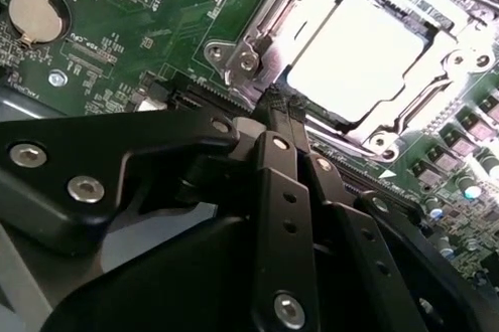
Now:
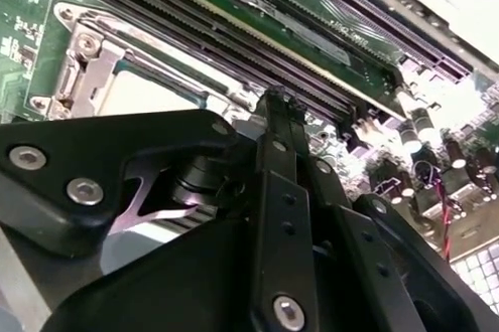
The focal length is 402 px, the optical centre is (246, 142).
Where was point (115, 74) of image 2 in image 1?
[337, 3]
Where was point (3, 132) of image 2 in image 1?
on the gripper
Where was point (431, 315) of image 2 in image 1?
on the gripper
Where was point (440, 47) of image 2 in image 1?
out of view
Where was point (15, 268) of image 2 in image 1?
on the gripper
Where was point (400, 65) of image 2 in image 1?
out of view
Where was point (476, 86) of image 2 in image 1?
out of view
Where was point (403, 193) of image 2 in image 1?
out of view
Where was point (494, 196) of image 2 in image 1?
out of view
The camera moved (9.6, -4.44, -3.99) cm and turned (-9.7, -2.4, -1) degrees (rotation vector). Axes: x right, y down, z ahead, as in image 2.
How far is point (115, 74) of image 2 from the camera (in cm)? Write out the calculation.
Match in image 1: (337, 3)
Lens distortion: small
With the camera's turn undone = (337, 3) rotated by (9.7, 2.4, 1) degrees = (366, -79)
Disparity in x = 366 - 115 = 251 px
Pixels from centre = 366 - 246 = 120 px
Depth = (focal length · move right - pixels from centre · move ahead) / disparity = (402 · 9.6 - 120 · (-3.99)) / 251 = (3859.2 - (-478.8)) / 251 = 4338 / 251 = 17.3 cm
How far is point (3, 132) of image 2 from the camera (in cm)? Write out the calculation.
Match in image 1: it moves with the camera, so can't triangulate
Depth by eye ≈ 7.4 cm
